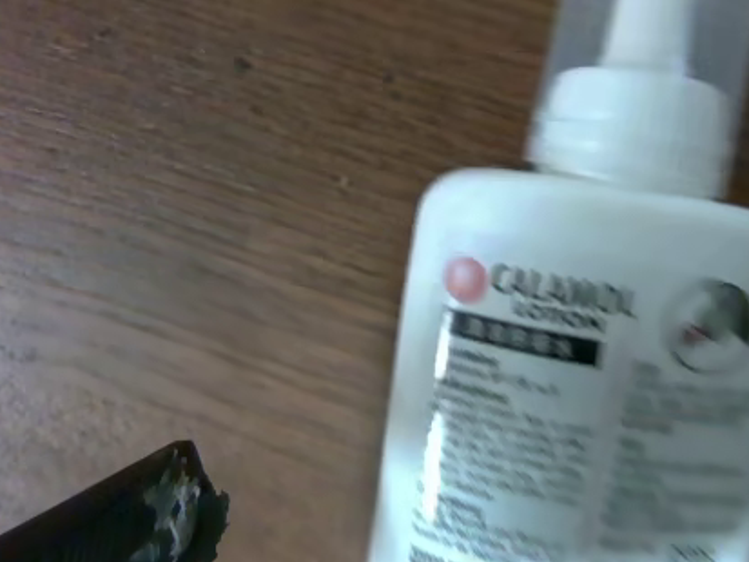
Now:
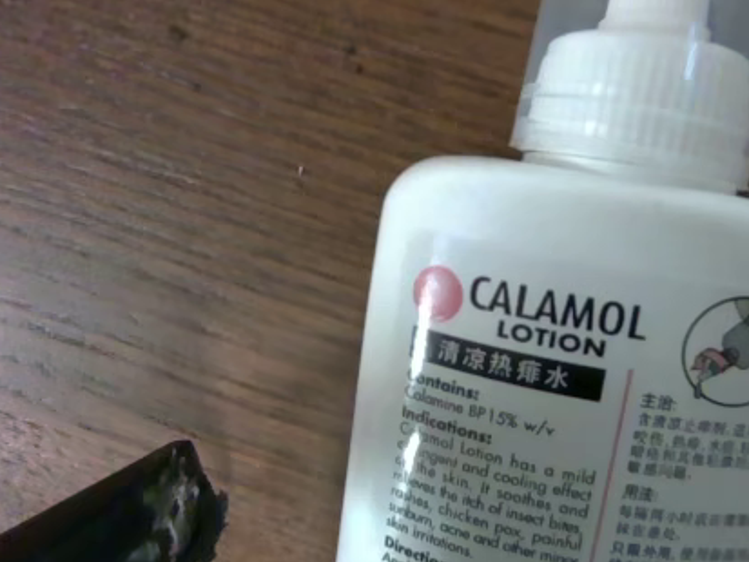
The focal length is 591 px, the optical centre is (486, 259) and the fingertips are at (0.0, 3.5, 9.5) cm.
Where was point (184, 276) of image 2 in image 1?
[238, 271]
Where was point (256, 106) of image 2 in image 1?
[307, 125]
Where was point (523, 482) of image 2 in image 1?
[536, 435]
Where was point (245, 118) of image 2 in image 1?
[297, 136]
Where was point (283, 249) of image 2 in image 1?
[327, 248]
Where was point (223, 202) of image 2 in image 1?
[276, 207]
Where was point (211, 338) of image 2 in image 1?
[262, 325]
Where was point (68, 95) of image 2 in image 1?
[146, 116]
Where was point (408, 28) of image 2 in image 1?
[438, 60]
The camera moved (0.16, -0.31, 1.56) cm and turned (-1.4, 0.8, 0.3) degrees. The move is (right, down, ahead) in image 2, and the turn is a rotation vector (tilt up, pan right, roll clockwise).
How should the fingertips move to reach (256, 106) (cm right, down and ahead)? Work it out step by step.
Same point in image 1: (307, 125)
Lens distortion: small
With the camera's turn undone = (307, 125) rotated by (1.4, -0.8, -0.3) degrees = (296, 110)
Shift in x = 296 - 256 = 40 px
Pixels from centre = 296 - 486 = -190 px
Depth = (focal length · move right - pixels from centre · move ahead) / shift = (591 · 0.16 - (-190) · 1.56) / 40 = (94.56 - (-296.4)) / 40 = 390.96 / 40 = 9.8 cm
Right of the camera = (x - centre x) · depth / focal length = (256 - 486) · 9.8 / 591 = -3.8 cm
Down from the camera = (y - centre y) · depth / focal length = (106 - 259) · 9.8 / 591 = -2.5 cm
From the fingertips = (right, down, depth) - fingertips = (-3.8, -2.5, 9.8) - (0.0, 3.5, 9.5) = (-3.8, -6.0, 0.3) cm
Is that point where the fingertips would close? no
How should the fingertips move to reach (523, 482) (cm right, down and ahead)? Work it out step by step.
Same point in image 1: (536, 435)
Lens distortion: small
With the camera's turn undone = (536, 435) rotated by (1.4, -0.8, -0.3) degrees = (528, 419)
Shift in y = 419 - 482 = -63 px
Pixels from centre = 419 - 259 = 160 px
Depth = (focal length · move down - pixels from centre · move ahead) / shift = (591 · (-0.31) - 160 · 1.56) / (-63) = (-183.21 - 249.6) / (-63) = -432.81 / (-63) = 6.9 cm
Right of the camera = (x - centre x) · depth / focal length = (523 - 486) · 6.9 / 591 = 0.4 cm
Down from the camera = (y - centre y) · depth / focal length = (482 - 259) · 6.9 / 591 = 2.6 cm
From the fingertips = (right, down, depth) - fingertips = (0.4, 2.6, 6.9) - (0.0, 3.5, 9.5) = (0.4, -0.9, -2.6) cm
Is that point where the fingertips would close? no
